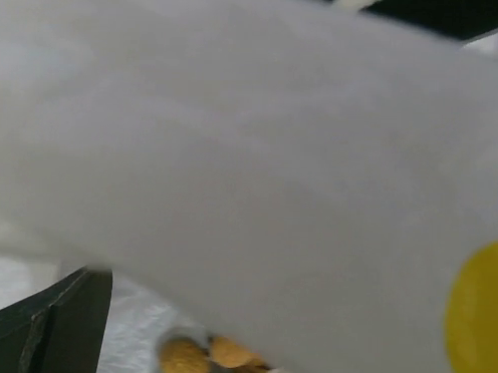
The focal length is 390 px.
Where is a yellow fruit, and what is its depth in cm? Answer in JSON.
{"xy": [185, 365], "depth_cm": 20.0}
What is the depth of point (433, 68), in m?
0.15
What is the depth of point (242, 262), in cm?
13.5
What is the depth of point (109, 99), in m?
0.16
